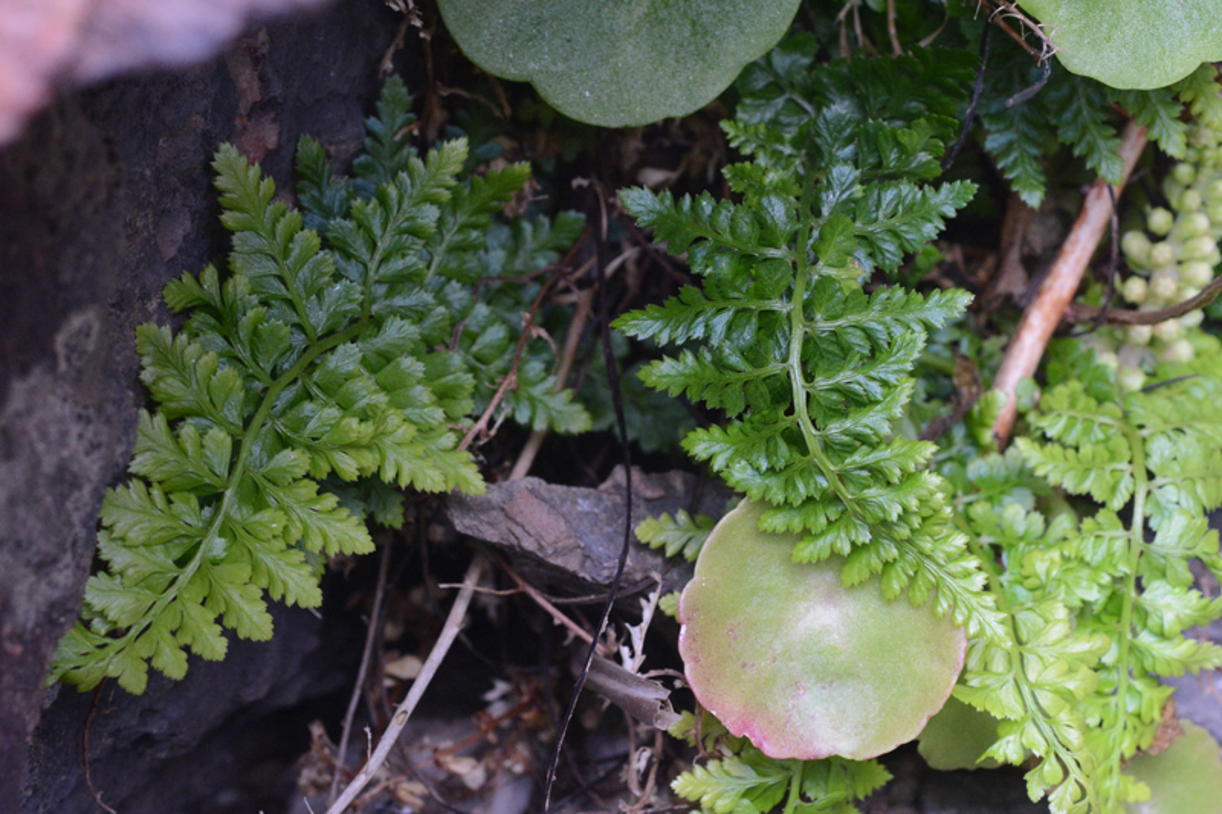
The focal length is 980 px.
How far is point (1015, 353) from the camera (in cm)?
16.1
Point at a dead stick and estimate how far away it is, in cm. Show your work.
Position in the image: (1060, 284)
Endpoints: (993, 434), (1137, 125)
Span in pixels = sqrt((1137 - 993)^2 + (434 - 125)^2) = 341 px
Physical span: about 5.6 cm
Distance from the camera = focal length * physical span / span in pixels = 980 * 5.6 / 341 = 16.1 cm
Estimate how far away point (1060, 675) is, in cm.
12.6
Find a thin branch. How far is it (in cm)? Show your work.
Position in the image: (627, 489)
Endpoints: (544, 810), (604, 196)
Span in pixels = sqrt((604 - 544)^2 + (810 - 196)^2) = 617 px
Physical span: about 9.3 cm
Distance from the camera = focal length * physical span / span in pixels = 980 * 9.3 / 617 = 14.8 cm
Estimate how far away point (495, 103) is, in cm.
15.5
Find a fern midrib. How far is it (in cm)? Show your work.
Position in the image: (1132, 559)
Endpoints: (1123, 709), (1135, 428)
Span in pixels = sqrt((1135 - 1123)^2 + (709 - 428)^2) = 281 px
Physical span: about 4.1 cm
Distance from the camera = focal length * physical span / span in pixels = 980 * 4.1 / 281 = 14.3 cm
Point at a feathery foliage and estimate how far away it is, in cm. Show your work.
Position in the image: (309, 391)
Endpoints: (89, 684), (510, 167)
Span in pixels = sqrt((510 - 89)^2 + (684 - 167)^2) = 667 px
Physical span: about 8.5 cm
Distance from the camera = focal length * physical span / span in pixels = 980 * 8.5 / 667 = 12.5 cm
